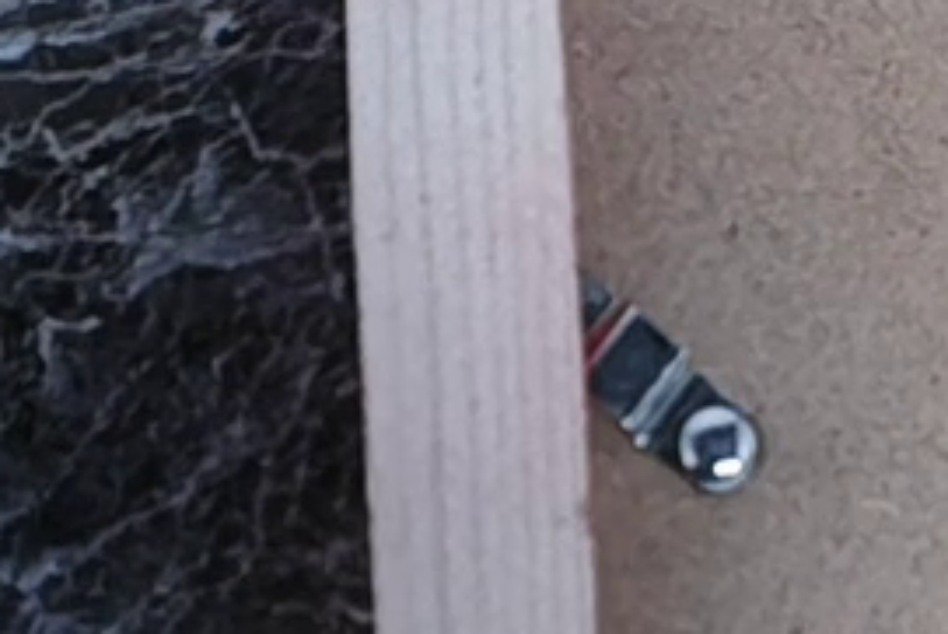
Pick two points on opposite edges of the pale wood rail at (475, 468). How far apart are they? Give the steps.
Real span ≈ 1.5 cm
Edge pixels: (374, 474), (587, 463)
Span in the image = √((587 - 374)² + (474 - 463)²) = 213 px
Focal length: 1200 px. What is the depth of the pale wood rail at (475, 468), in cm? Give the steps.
Depth = focal length × real span / span in the image = 1200 × 1.5 / 213 = 8.5 cm
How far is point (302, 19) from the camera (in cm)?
10.1
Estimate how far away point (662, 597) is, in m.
0.10
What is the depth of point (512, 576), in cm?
8.6
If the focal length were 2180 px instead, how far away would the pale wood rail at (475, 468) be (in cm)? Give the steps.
Depth = focal length × real span / span in the image = 2180 × 1.5 / 213 = 15.4 cm
